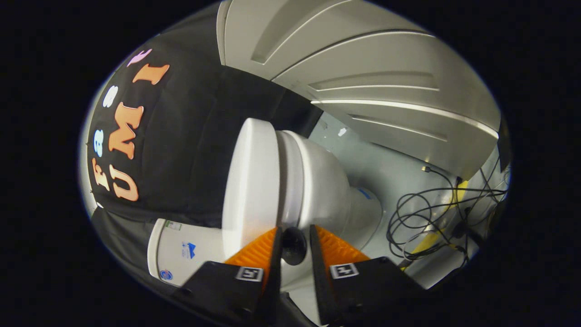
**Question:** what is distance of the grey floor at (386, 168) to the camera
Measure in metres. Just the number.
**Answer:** 0.436

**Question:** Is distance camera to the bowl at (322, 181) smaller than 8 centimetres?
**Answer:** No

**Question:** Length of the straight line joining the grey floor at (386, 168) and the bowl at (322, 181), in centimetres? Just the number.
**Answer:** 38.6

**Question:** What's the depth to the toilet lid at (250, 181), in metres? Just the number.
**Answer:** 0.143

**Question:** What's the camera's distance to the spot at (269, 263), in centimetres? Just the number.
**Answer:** 7.7

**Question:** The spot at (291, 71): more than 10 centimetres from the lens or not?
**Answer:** Yes

